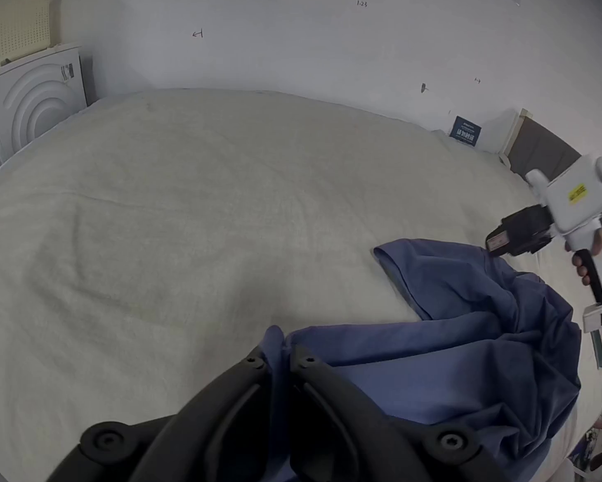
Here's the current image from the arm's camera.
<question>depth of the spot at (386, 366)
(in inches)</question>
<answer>Looks like 6.6 inches.</answer>
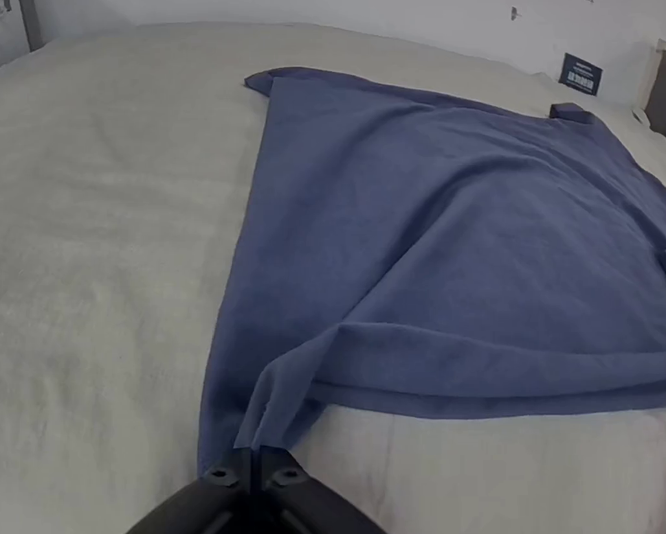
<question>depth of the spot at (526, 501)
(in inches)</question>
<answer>Looks like 5.4 inches.</answer>
